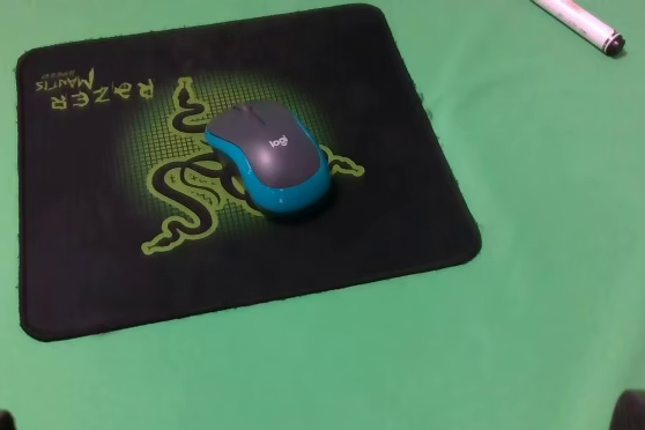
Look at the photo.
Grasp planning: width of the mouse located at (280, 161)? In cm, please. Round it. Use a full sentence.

Edge to edge, the mouse located at (280, 161) spans 5 cm.

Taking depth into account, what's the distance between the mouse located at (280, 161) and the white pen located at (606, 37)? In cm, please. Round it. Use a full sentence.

The real-world distance between the mouse located at (280, 161) and the white pen located at (606, 37) is approximately 27 cm.

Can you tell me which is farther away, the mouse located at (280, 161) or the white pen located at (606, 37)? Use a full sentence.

Ranking the mouse located at (280, 161) and the white pen located at (606, 37) by depth, the farther comes out as the white pen.

